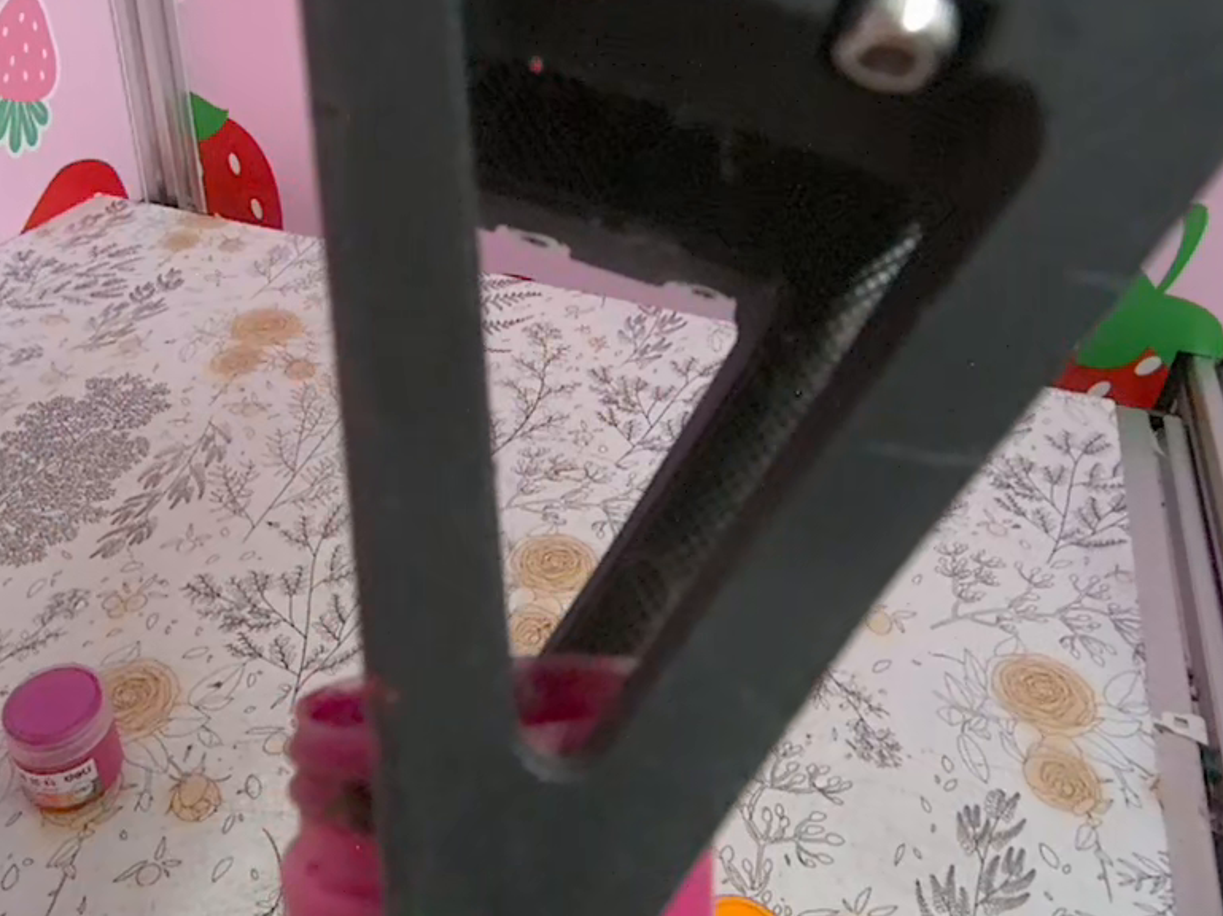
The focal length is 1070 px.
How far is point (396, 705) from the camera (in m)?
0.06
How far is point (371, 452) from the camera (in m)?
0.06
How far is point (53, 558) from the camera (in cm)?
45.7
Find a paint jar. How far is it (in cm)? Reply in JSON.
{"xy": [64, 743], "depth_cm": 34.3}
